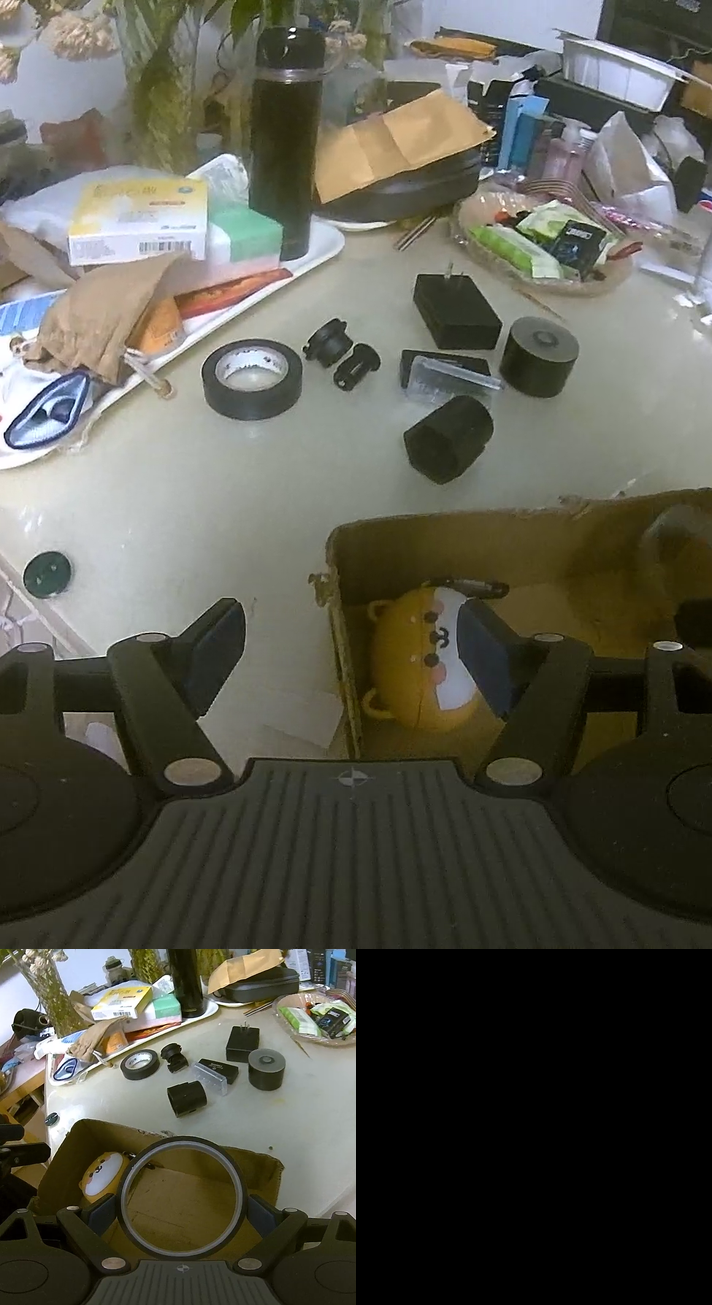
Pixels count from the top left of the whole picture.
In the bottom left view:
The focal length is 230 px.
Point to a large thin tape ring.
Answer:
(185, 1143)

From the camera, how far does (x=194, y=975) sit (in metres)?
0.437

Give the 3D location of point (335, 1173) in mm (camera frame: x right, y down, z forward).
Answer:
(196, 56, 237)

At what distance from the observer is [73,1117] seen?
1.284 feet

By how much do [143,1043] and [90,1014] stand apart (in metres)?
0.155

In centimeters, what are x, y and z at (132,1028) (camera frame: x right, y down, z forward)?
(-10.1, -22.1, 47.9)

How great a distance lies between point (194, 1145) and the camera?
5.63 inches

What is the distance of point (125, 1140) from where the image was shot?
0.859ft

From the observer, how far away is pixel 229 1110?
329 mm

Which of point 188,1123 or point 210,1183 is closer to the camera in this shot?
point 210,1183

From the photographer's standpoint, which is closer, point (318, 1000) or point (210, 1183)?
point (210, 1183)

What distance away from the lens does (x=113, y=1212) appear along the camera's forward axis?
0.393ft

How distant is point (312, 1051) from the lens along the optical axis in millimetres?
377

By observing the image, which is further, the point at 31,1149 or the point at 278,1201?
the point at 278,1201

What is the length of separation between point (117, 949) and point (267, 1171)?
106.0 centimetres

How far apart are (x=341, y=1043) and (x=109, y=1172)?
472 millimetres

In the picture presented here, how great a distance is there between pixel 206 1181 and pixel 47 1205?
0.188 meters

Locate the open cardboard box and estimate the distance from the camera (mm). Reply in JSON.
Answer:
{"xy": [111, 1137], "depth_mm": 269}

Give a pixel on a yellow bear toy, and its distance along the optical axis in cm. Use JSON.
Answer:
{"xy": [101, 1174], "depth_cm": 24.6}

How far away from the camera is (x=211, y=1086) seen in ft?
1.186
